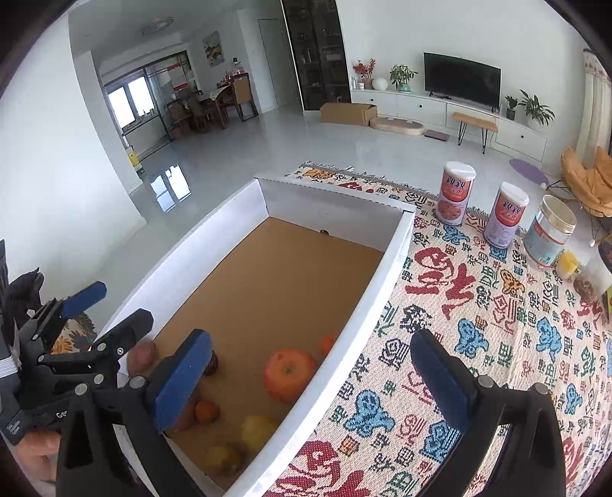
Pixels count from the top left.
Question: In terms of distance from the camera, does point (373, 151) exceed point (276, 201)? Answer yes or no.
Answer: yes

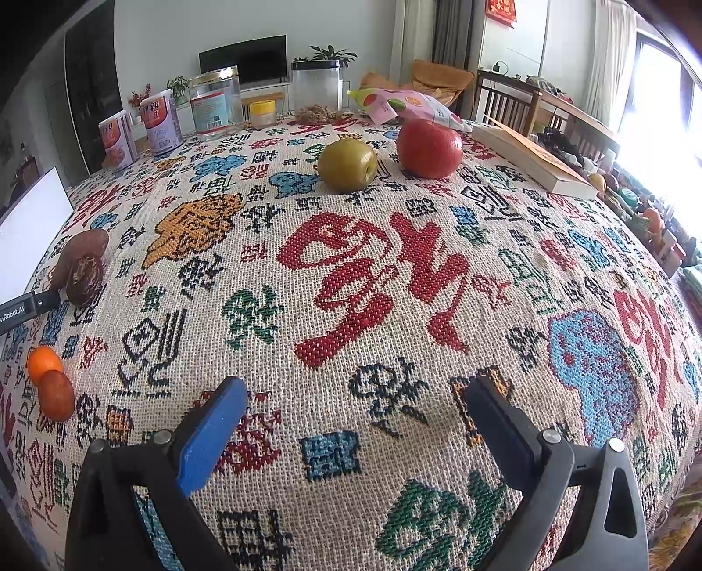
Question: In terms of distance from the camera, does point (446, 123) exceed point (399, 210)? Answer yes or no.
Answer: yes

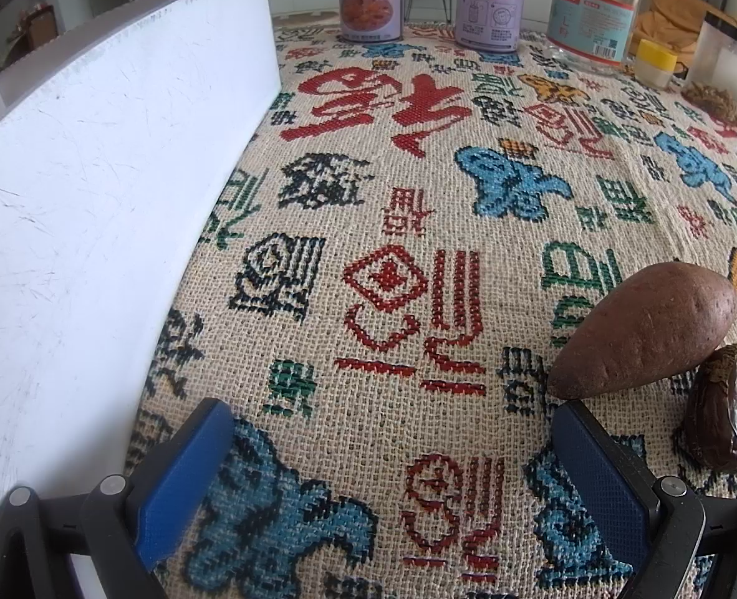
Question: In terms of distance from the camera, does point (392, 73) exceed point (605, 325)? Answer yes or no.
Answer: yes

